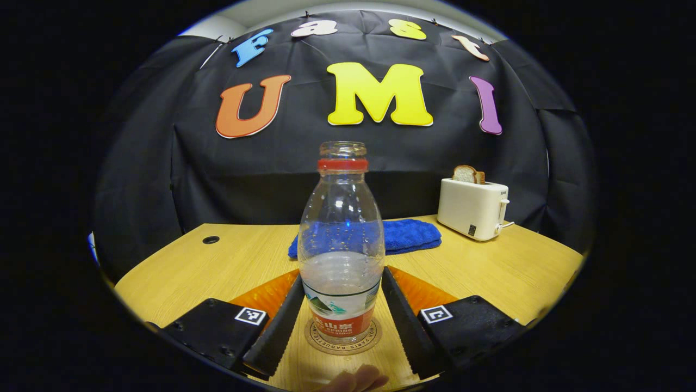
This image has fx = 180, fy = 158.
[request] I want to know how far pixel <369, 85> is from the camera. Use cm. Digits only.
[reply] 44.6
[request] Estimate how far from the lens pixel <452, 216> is. Use cm. Digits only.
[reply] 41.5
[request] Pixel <429, 276> is it farther from camera than pixel <341, 206>? Yes or no?
[reply] Yes.
[request] Am I right that pixel <421, 303> is closer to the camera than pixel <482, 234>, or not? Yes or no?
[reply] Yes.
[request] Looking at this photo, what's the depth of pixel <449, 141> (cm)? Digits only.
[reply] 49.9
[request] how far is it pixel <452, 216> to pixel <482, 234>
Use cm. Digits only.
[reply] 11.5
[request] How far apart are pixel <449, 141> and pixel <341, 206> in real space, point to point (cm)? Digits only.
[reply] 58.6
[request] distance from pixel <421, 303> to pixel <429, 276> (cm)? Digits only.
[reply] 19.4
